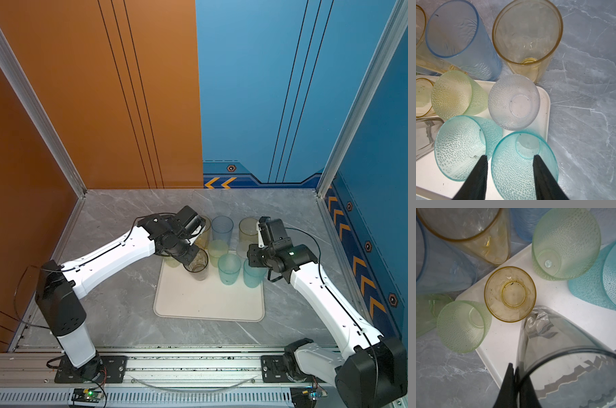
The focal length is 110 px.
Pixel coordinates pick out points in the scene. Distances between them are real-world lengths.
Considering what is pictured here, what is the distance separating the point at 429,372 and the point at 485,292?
0.258 m

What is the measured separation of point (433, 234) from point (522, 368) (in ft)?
0.414

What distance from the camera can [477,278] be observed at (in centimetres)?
23.8

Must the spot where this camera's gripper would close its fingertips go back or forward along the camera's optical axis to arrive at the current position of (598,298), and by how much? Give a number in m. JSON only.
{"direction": "forward", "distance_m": 0.035}

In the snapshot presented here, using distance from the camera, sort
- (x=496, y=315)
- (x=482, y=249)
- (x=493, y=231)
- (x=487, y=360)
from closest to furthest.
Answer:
(x=493, y=231) < (x=482, y=249) < (x=496, y=315) < (x=487, y=360)

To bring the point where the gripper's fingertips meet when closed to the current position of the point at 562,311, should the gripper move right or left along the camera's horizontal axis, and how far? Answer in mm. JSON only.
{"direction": "right", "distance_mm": 96}

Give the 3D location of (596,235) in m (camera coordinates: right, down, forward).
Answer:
(0.091, -0.076, 0.124)

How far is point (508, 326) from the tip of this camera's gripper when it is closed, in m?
0.149

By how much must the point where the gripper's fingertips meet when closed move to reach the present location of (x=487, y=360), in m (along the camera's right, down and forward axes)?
(-0.063, 0.059, 0.158)

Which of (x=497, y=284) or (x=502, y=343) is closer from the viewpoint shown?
(x=497, y=284)

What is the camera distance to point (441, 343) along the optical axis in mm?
261

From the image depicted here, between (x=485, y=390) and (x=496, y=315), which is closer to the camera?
(x=496, y=315)

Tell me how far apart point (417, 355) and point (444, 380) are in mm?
83

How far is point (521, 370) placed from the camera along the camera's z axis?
0.081 meters

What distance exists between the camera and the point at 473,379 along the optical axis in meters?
0.266

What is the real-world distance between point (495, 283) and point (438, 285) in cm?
7.2

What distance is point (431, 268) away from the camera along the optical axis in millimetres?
107

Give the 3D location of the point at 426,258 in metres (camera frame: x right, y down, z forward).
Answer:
(-0.079, -0.041, 0.099)

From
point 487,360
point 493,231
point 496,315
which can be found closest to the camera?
point 493,231

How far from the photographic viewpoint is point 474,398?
0.889 feet

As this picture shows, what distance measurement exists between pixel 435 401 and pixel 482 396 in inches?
4.63

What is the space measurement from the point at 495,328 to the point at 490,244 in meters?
0.165

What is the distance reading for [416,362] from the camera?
27.0 centimetres

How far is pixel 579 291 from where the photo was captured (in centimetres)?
17.3

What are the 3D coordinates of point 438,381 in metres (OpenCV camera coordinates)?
(-0.185, 0.164, 0.272)

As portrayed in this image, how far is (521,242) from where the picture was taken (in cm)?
22.4

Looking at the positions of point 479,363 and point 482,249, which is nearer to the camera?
point 482,249
